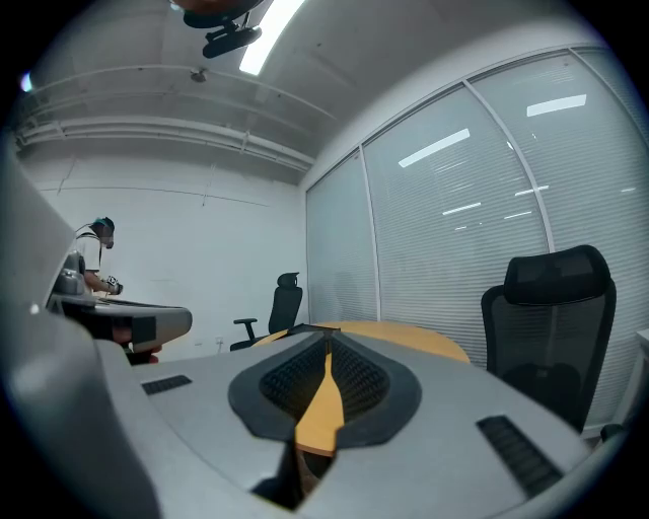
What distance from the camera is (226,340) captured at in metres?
1.522

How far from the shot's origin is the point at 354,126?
1.432 meters

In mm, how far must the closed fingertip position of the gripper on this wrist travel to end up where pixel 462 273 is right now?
973

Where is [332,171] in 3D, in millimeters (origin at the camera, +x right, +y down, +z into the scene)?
(43, -1065, 1736)

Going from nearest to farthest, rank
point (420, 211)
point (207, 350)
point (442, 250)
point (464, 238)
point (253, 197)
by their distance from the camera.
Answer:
point (464, 238)
point (442, 250)
point (420, 211)
point (207, 350)
point (253, 197)

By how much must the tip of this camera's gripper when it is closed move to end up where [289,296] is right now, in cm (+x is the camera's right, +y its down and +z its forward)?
(-38.2, 32.6, 136.9)

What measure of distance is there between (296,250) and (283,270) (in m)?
0.322

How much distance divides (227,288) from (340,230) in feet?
4.878

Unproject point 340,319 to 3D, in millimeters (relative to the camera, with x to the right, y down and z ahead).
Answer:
(119, 626, 1497)

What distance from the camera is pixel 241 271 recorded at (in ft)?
5.774

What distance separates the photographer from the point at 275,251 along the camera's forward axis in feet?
6.677

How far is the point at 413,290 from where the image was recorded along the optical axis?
0.941 m

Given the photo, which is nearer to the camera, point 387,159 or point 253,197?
point 387,159

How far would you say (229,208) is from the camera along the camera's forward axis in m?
1.766

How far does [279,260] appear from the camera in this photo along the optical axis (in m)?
2.045

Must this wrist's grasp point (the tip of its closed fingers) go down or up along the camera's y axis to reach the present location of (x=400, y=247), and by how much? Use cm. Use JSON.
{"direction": "up", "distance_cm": 12.9}

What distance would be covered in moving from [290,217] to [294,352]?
92.34 inches

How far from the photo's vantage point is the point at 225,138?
1.367m

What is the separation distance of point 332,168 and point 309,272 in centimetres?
134.3

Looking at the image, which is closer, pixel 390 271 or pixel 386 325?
pixel 386 325

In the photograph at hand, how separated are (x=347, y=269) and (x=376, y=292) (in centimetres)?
39.8

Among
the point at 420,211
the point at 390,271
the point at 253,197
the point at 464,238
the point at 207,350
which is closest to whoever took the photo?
the point at 464,238

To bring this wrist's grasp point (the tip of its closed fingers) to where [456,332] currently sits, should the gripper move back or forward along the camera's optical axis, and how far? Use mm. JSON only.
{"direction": "forward", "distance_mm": 578}

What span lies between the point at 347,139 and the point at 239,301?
2.327 metres

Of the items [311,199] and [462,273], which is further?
[311,199]

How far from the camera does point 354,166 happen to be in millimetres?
1435

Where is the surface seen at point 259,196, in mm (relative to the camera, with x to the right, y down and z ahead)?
(-1012, -909, 2033)
